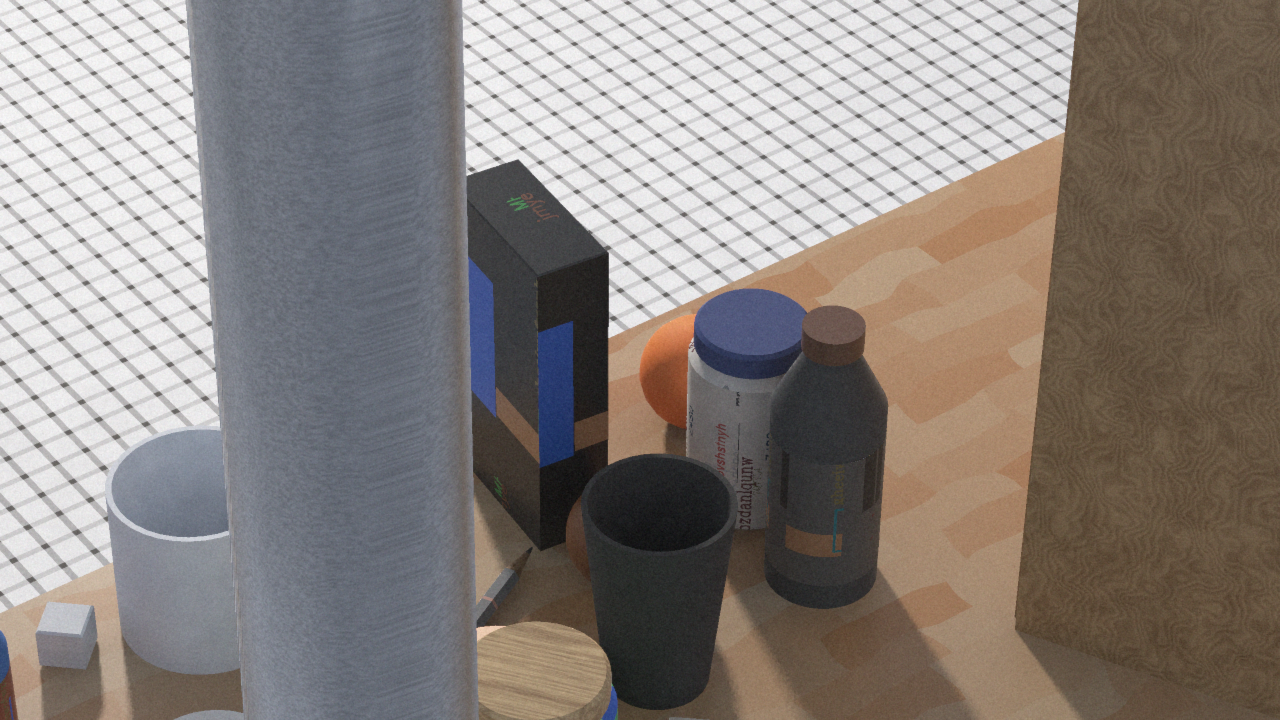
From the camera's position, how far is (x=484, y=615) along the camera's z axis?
65.90 inches

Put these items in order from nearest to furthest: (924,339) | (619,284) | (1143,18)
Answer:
(1143,18) → (924,339) → (619,284)

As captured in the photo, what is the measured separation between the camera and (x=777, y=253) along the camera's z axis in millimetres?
3457

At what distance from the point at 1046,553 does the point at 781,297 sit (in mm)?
185

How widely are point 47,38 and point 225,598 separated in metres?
2.23

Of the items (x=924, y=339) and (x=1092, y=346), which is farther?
(x=924, y=339)

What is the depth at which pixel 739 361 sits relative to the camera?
1667 millimetres

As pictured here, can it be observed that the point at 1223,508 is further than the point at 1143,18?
Yes

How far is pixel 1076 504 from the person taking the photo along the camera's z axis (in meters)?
1.62

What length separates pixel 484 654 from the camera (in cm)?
146.4

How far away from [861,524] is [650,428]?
0.574ft

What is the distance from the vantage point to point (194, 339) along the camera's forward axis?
333.8cm

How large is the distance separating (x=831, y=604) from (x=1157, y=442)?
202 millimetres

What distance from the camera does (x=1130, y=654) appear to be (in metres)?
1.66

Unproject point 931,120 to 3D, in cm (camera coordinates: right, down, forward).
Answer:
(30.9, -25.4, 364.6)

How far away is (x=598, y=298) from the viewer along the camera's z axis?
164.5 cm

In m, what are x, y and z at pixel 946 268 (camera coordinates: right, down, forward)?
(0.170, -0.051, 1.913)

